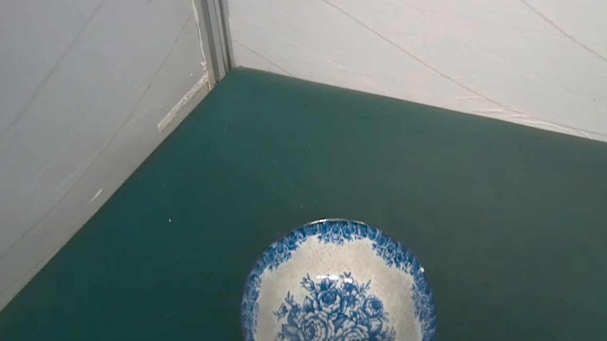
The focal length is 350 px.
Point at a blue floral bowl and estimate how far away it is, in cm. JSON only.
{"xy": [336, 304], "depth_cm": 25.6}
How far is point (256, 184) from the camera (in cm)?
34.8
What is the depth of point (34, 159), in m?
0.279
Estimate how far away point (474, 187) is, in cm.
37.3
